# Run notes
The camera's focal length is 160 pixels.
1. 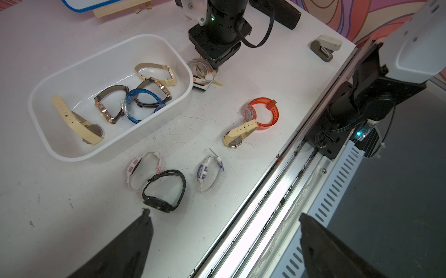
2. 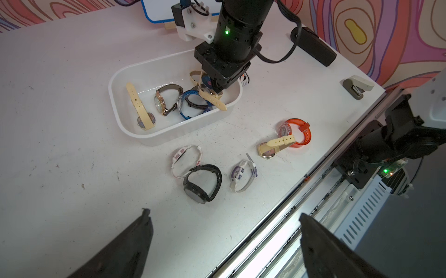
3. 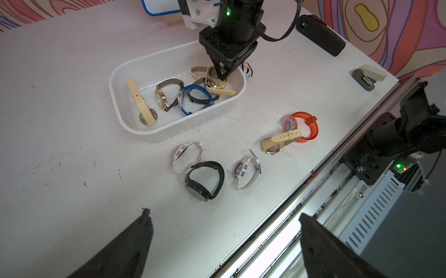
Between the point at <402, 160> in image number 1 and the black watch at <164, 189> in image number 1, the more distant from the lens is the point at <402, 160> in image number 1.
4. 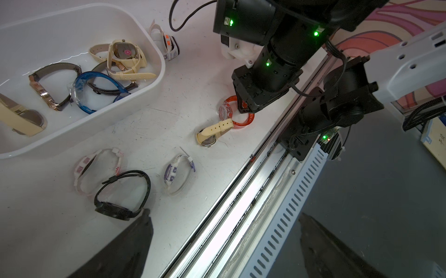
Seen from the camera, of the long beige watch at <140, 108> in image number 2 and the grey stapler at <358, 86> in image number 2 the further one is the grey stapler.
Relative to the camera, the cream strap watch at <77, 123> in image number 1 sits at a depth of 252 millimetres.
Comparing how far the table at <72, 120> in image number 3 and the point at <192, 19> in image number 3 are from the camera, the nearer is the point at <192, 19> in image number 3.
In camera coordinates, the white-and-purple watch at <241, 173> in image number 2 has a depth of 287 millimetres.
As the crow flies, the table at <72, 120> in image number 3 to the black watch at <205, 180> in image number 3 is 291 millimetres.
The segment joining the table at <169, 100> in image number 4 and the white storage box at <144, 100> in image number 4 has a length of 49 millimetres.
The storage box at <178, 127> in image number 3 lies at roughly 284 millimetres from the camera.
